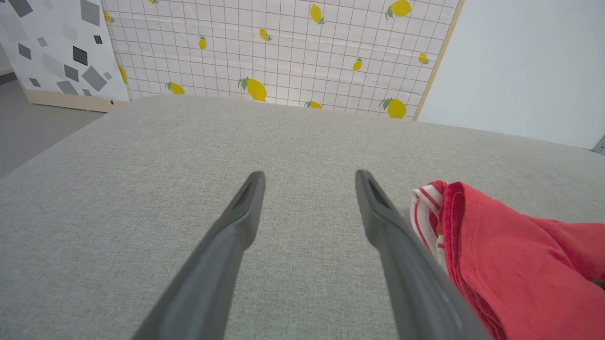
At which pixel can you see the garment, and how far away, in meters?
[520, 269], 0.171 meters

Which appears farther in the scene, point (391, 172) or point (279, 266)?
point (391, 172)

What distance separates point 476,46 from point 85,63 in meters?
1.648

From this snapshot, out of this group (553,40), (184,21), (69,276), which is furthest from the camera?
(553,40)

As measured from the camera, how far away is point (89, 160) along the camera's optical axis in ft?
0.890

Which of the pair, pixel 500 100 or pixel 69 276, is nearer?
pixel 69 276

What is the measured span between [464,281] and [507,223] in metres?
0.073

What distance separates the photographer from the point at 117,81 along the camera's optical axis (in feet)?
3.168

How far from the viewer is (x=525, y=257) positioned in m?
0.178

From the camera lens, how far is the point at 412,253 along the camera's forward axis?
0.213ft

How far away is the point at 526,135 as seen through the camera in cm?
114.7

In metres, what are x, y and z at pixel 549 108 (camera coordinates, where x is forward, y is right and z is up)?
(1.067, 1.216, 0.258)

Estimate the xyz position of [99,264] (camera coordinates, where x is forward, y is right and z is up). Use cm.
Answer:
(17.5, -16.0, -8.2)

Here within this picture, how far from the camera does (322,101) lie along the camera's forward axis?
964mm

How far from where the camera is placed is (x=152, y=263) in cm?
18.0

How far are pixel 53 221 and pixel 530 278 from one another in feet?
1.335

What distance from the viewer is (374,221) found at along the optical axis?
81 millimetres

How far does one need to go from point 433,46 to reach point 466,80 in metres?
0.345
